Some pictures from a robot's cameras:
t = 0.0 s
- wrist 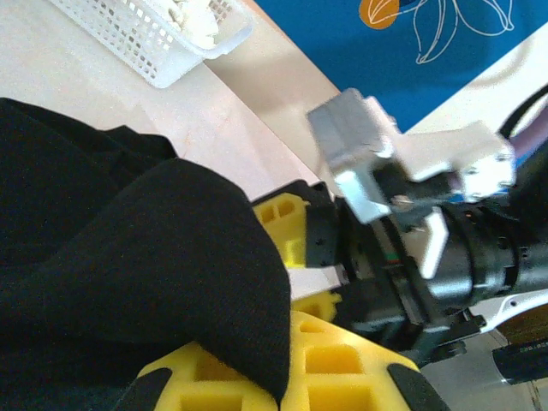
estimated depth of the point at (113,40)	44.0 centimeters
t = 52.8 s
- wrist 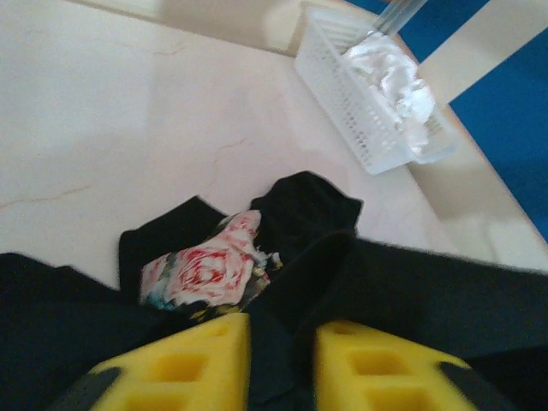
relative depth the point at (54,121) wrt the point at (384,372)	26.8 centimeters
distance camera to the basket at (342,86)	59.4 centimeters
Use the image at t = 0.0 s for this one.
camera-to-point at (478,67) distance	53.2 centimeters
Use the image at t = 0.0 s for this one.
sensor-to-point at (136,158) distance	34.7 centimeters
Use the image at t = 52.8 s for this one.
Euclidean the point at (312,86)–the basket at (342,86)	7.8 centimeters
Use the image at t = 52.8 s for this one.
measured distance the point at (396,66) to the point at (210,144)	44.8 centimeters
